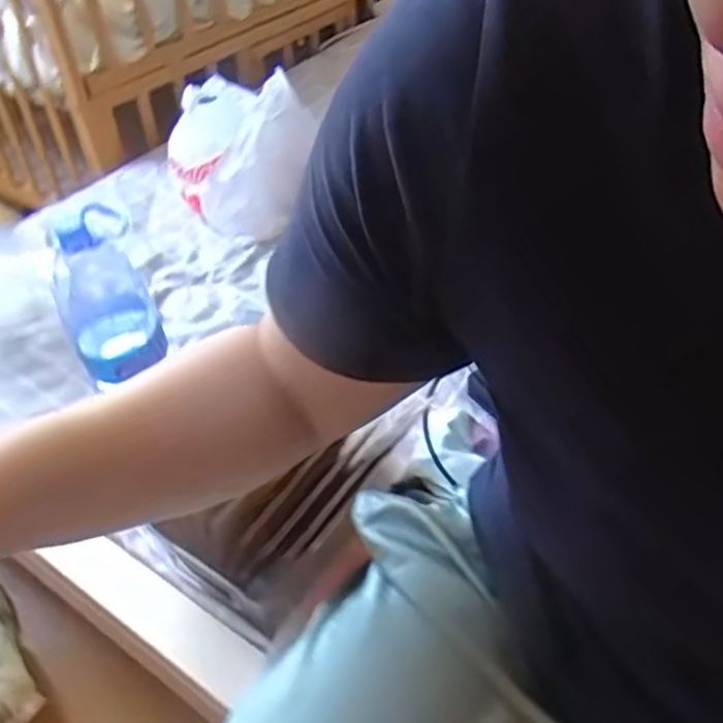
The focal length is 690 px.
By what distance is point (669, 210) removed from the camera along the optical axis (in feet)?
0.767

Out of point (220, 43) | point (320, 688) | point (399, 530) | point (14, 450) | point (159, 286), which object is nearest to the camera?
point (14, 450)

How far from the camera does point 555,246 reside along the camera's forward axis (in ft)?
0.812

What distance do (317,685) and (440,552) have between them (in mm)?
119

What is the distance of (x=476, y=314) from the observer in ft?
0.873

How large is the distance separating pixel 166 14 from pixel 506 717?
126.7 cm

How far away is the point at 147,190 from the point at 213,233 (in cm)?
20.7

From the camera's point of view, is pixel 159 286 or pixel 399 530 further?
pixel 159 286

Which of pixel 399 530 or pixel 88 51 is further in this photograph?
pixel 88 51

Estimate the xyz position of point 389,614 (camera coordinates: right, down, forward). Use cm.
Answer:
(1.9, 17.3, 47.3)

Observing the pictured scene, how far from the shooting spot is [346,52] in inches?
63.62

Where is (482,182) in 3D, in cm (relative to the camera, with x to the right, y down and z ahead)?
(4.2, -6.2, 24.0)

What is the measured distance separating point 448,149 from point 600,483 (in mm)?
143

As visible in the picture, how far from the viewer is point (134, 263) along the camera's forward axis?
101.4 cm

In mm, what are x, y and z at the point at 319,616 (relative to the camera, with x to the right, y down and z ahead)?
(-31, 188, 512)

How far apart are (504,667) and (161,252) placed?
31.70 inches

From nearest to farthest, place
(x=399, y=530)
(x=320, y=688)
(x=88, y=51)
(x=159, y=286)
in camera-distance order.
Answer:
(x=320, y=688) → (x=399, y=530) → (x=159, y=286) → (x=88, y=51)

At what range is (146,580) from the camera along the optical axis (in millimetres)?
638

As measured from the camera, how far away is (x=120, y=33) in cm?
120.2

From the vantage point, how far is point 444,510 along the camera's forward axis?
21.97 inches

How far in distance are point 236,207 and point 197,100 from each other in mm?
159

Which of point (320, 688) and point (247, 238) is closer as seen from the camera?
point (320, 688)

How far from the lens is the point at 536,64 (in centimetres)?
21.9
